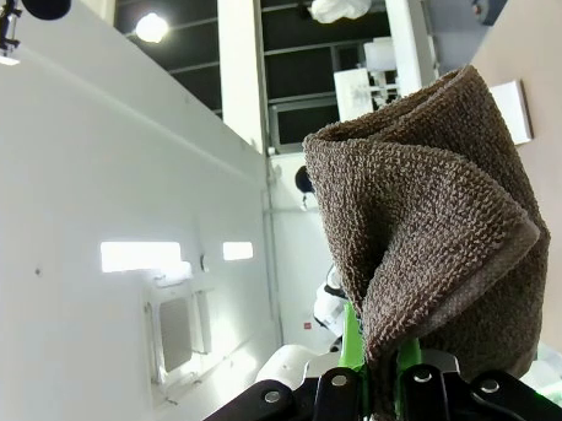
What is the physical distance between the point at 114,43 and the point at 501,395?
322.3 centimetres

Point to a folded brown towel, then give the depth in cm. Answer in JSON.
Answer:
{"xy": [434, 233], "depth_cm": 11.1}

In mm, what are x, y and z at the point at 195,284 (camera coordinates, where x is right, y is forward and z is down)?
(-726, 3732, 627)

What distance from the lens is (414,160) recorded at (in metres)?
0.116

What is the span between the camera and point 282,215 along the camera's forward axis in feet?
20.878

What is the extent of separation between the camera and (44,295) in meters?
1.960

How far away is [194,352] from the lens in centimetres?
345.7

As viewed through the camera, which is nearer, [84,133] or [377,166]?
[377,166]

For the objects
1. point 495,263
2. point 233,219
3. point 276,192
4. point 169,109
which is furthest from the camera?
point 276,192

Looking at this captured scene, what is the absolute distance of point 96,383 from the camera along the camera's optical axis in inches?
87.58

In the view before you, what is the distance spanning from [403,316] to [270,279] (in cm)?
592.3

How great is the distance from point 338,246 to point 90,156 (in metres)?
2.647

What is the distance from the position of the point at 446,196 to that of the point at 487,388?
4.9cm

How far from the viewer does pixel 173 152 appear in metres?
3.641

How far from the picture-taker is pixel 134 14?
20.600 ft

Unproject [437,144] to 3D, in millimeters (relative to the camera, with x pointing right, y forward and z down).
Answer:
(46, 125, -19)

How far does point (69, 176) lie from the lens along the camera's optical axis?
7.466 ft

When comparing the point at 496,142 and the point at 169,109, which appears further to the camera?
the point at 169,109
